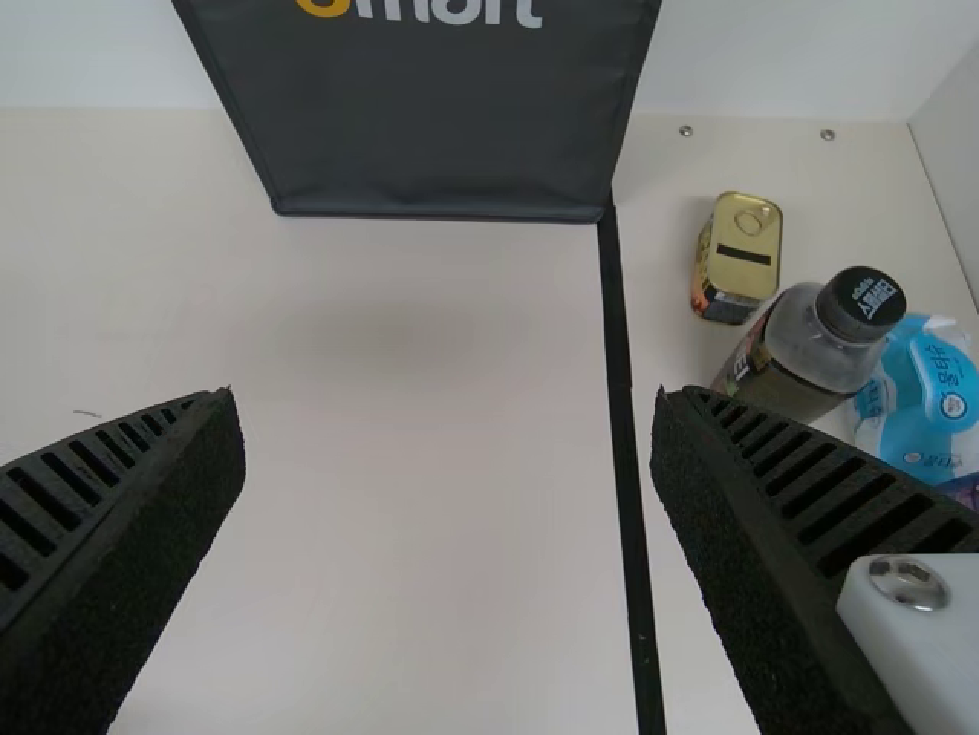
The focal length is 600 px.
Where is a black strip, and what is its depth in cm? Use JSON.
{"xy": [647, 682], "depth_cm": 38.9}
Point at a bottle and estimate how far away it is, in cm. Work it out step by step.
Position in the image: (806, 356)
Endpoints: (770, 310), (866, 381)
Size in pixels = sqrt((866 - 770)**2 + (381 - 310)**2) = 119 px
True size ~ 6.7 cm
Distance from the camera = focal length * true size / size in pixels = 600 * 6.7 / 119 = 33.8 cm
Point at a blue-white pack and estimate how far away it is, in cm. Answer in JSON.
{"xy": [915, 412], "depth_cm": 41.3}
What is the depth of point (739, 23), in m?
0.52
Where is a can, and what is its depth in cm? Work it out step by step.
Position in the image: (739, 244)
Endpoints: (730, 323), (745, 194)
Size in pixels = sqrt((745 - 730)**2 + (323 - 194)**2) = 130 px
True size ~ 11.0 cm
Distance from the camera = focal length * true size / size in pixels = 600 * 11.0 / 130 = 50.8 cm
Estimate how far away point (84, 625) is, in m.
0.07
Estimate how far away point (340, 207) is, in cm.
53.4
